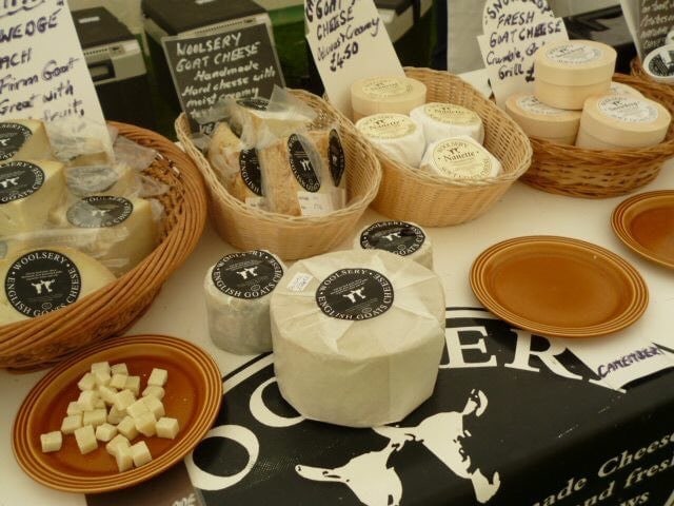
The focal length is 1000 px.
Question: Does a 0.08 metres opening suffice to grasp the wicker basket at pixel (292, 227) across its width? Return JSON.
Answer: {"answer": false}

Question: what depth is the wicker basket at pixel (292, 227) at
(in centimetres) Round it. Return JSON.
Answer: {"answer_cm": 113}

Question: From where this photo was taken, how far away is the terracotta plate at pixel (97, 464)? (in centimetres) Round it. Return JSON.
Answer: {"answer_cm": 98}

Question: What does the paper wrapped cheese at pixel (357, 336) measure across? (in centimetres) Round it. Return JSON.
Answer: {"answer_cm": 18}

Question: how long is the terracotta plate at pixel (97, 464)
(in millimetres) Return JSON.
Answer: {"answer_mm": 226}

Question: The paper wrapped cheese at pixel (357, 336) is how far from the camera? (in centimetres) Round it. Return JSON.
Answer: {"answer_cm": 98}

